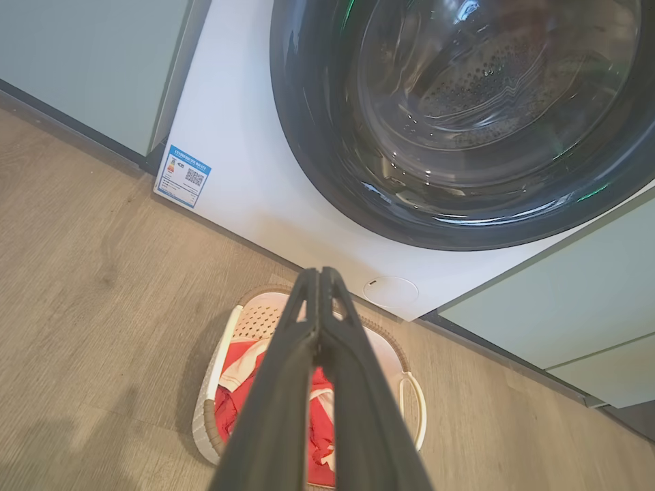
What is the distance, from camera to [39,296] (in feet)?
1.444

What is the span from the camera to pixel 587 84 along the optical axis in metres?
0.366

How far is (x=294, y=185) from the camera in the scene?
0.521 metres

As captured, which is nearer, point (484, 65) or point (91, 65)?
point (484, 65)

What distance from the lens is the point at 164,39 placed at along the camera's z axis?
39.6 cm

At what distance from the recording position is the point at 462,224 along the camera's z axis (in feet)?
1.605

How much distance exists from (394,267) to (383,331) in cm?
14.4

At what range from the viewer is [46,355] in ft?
1.342

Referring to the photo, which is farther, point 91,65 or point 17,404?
point 91,65

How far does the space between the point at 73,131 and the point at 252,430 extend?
74.1 centimetres

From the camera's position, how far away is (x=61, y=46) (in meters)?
0.420

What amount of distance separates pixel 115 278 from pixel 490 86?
22.99 inches

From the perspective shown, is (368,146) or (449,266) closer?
(368,146)

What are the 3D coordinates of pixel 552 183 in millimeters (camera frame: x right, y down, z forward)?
(294, -81, 429)

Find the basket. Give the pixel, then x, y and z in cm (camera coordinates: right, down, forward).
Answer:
(209, 415), at (-12.0, 17.3, 34.1)

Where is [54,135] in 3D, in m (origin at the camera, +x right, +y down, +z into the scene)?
(-0.482, -0.195, 0.572)

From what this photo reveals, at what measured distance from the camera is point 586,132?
393mm

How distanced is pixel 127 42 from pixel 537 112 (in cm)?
52.2
